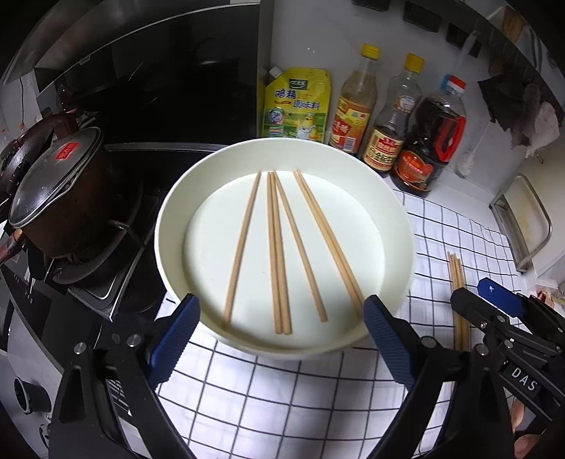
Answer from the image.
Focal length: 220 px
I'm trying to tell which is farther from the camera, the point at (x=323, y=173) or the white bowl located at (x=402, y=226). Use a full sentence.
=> Between the white bowl located at (x=402, y=226) and the point at (x=323, y=173), the one that lies farther from the camera is the point at (x=323, y=173).
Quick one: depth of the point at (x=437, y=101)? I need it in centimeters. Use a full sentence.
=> The point at (x=437, y=101) is at a depth of 23.7 cm.
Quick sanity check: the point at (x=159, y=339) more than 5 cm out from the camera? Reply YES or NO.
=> YES
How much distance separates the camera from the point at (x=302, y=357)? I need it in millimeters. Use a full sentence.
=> The estimated depth of the point at (x=302, y=357) from the camera is 143 mm.
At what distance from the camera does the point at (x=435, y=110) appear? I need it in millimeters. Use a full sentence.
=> The range from the camera to the point at (x=435, y=110) is 244 mm.
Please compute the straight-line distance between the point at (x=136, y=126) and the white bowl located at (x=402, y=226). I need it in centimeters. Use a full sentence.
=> A string stretched from the point at (x=136, y=126) to the white bowl located at (x=402, y=226) would measure 57.5 cm.
